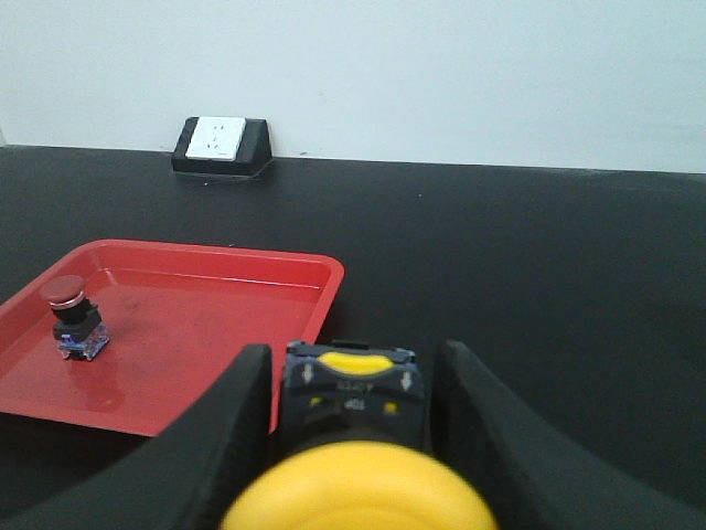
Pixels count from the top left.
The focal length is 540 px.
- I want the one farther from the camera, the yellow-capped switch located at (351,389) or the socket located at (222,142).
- the socket
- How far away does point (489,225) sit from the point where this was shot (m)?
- 0.716m
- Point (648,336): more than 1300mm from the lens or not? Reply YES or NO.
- NO
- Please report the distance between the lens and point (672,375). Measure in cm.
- 47.3cm
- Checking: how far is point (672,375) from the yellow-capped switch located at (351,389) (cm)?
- 47.6cm
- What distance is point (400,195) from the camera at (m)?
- 0.807m
